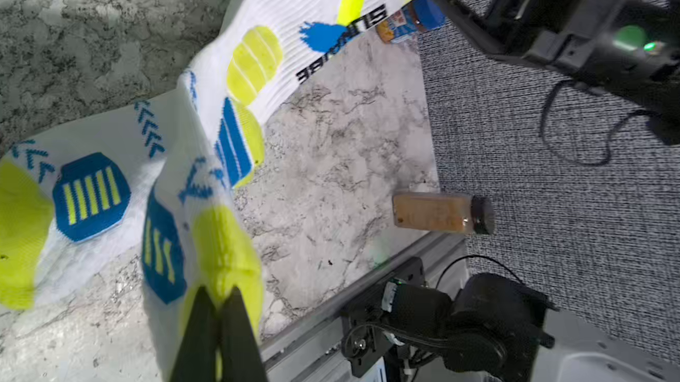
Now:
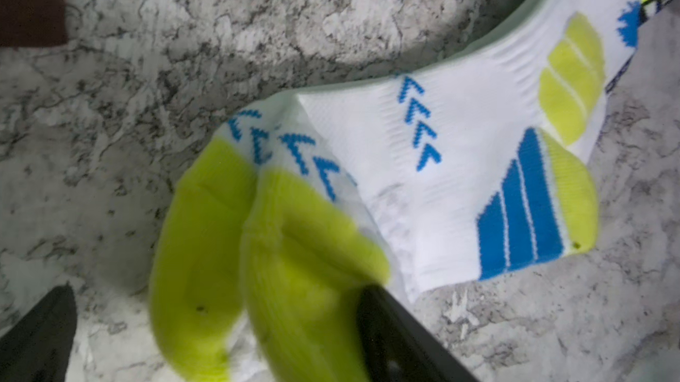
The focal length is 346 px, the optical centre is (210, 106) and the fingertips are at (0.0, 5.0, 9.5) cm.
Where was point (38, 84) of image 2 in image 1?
out of view
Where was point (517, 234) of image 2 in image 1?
[230, 164]
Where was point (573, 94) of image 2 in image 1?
[244, 77]
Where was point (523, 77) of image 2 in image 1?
[216, 73]
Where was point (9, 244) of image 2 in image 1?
out of view
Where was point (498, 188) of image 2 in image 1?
[216, 139]
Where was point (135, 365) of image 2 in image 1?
[3, 315]
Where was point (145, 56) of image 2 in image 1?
out of view
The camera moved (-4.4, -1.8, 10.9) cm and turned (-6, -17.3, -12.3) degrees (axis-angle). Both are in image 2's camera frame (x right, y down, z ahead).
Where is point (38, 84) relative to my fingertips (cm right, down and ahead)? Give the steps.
Match in image 1: out of view, so can't triangulate
Depth ≈ 10.3 cm
Right of the camera = (x - centre x) * depth / focal length = (38 - 210) * 10.3 / 346 = -5.1 cm
Down from the camera = (y - centre y) * depth / focal length = (84 - 106) * 10.3 / 346 = -0.7 cm
Offset = (right, down, depth) - fingertips = (-5.1, -0.7, 10.3) - (0.0, 5.0, 9.5) = (-5.1, -5.7, 0.8) cm
Between the fingers? no
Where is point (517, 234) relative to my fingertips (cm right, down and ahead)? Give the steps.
Match in image 1: (230, 164)
Lens distortion: small
Without the rotation = (230, 164) rotated by (6, 17.3, 12.3) degrees = (328, 144)
Shift in x = 328 - 517 = -189 px
Pixels from centre = 328 - 210 = 118 px
Depth = (focal length * move right - pixels from centre * move ahead) / shift = (346 * (-4.4) - 118 * 10.9) / (-189) = (-1522.4 - 1286.2) / (-189) = -2808.6 / (-189) = 14.9 cm
Right of the camera ≈ 13.2 cm
Down from the camera ≈ 5.2 cm
Offset = (right, down, depth) - fingertips = (13.2, 5.2, 14.9) - (0.0, 5.0, 9.5) = (13.2, 0.2, 5.4) cm
Between the fingers? no
